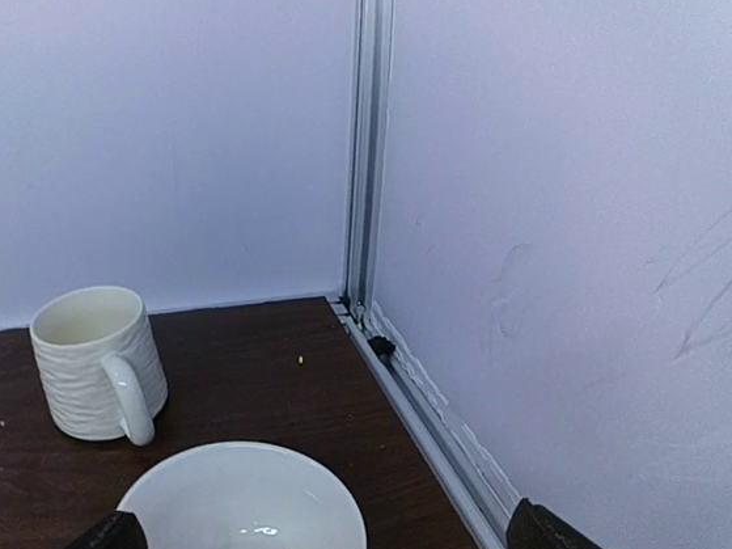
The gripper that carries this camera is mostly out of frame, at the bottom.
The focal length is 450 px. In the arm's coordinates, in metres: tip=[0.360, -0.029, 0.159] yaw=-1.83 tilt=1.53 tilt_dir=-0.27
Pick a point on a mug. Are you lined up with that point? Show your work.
Mug: pixel (105, 385)
Going straight down, the gripper lands: below the picture
Offset right in the picture ≈ -0.147 m
Offset up in the picture ≈ 0.166 m
Picture right, in the arm's axes = (cos(yaw), sin(yaw)) = (cos(-1.83), sin(-1.83)) = (-0.256, -0.967)
Picture up, in the arm's axes = (-sin(yaw), cos(yaw)) = (0.967, -0.256)
Move = offset right × picture right + offset up × picture up = -0.147 × (-0.256, -0.967) + 0.166 × (0.967, -0.256) = (0.198, 0.100) m
New position = tip + move = (0.360, -0.029) + (0.198, 0.100) = (0.558, 0.071) m
Distance to move = √(0.198² + 0.100²) = 0.222 m
Lined up (within 0.02 m)? 0.222 ≥ 0.02, so no
